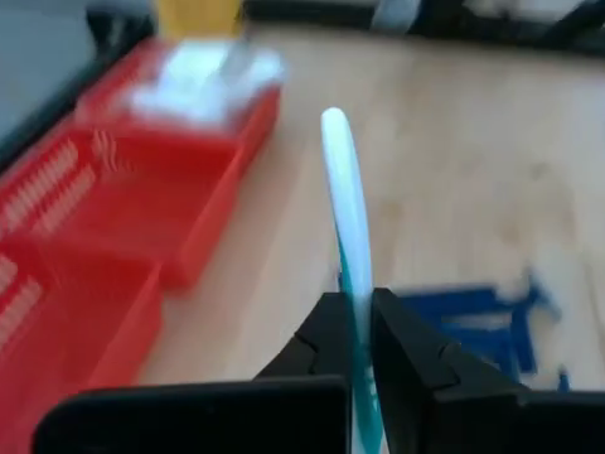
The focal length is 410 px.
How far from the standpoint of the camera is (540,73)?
0.461 metres

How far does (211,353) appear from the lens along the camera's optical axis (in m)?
0.263

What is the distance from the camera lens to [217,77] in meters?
0.344

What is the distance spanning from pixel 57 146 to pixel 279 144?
0.184 metres

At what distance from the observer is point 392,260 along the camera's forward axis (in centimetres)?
30.4

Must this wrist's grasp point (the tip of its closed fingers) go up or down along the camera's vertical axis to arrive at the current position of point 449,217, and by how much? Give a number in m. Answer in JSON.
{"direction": "up", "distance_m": 0.028}

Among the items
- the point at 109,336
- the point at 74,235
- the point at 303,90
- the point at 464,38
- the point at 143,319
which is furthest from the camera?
the point at 464,38

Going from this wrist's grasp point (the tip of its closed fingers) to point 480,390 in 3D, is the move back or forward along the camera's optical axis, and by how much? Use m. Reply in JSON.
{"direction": "back", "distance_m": 0.053}

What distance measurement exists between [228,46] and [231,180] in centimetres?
13.2

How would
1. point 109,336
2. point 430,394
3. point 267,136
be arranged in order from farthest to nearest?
point 267,136 → point 109,336 → point 430,394

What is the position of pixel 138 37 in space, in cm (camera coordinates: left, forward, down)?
(20.2, 51.2, -23.4)

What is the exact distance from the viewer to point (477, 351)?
24.1 centimetres

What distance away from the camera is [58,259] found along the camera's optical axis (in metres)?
0.258

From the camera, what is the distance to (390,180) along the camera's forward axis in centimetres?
35.9

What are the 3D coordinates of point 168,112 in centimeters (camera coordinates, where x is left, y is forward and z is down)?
(11.0, 34.1, -9.4)

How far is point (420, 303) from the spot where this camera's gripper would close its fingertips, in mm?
174

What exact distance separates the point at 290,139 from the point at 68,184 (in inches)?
7.70

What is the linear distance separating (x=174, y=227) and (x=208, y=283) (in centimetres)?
6.0

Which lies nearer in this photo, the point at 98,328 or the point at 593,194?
the point at 98,328

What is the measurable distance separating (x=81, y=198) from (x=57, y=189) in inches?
0.90

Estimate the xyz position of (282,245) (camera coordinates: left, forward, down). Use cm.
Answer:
(1.5, 31.9, 1.4)

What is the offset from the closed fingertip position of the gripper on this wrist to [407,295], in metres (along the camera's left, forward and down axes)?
(-0.056, 0.166, 0.027)

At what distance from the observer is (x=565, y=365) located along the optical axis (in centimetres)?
24.4

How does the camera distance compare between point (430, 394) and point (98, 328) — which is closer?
point (430, 394)

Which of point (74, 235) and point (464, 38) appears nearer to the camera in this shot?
point (74, 235)

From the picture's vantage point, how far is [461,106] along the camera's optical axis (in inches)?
16.77

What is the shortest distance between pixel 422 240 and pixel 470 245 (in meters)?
0.037
